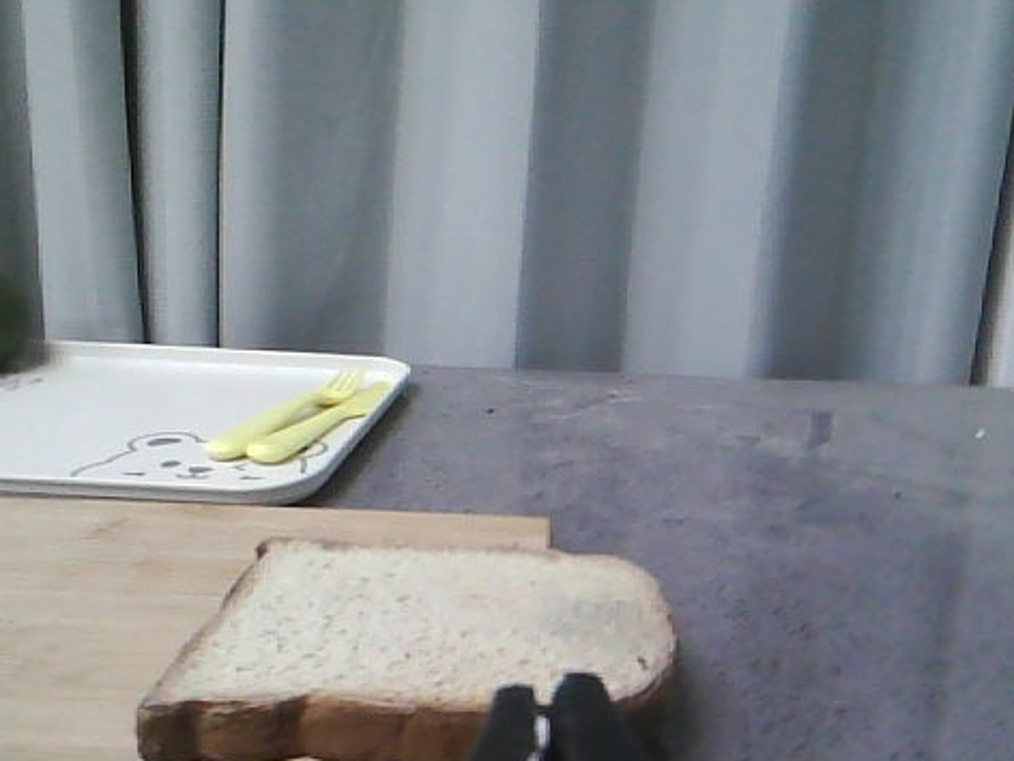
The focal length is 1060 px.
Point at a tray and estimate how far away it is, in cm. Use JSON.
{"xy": [99, 420], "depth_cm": 60.1}
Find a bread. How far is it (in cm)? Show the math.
Pixel: (346, 654)
Opposite edges: (182, 652), (672, 661)
Span in the image = √((672 − 182)² + (661 − 652)²) = 490 px
Physical span ≈ 13.4 cm
Distance from the camera = focal length × physical span / span in the image = 1060 × 13.4 / 490 = 29.0 cm
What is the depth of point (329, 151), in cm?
76.6
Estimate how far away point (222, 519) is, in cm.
43.0
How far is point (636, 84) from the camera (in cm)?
73.7
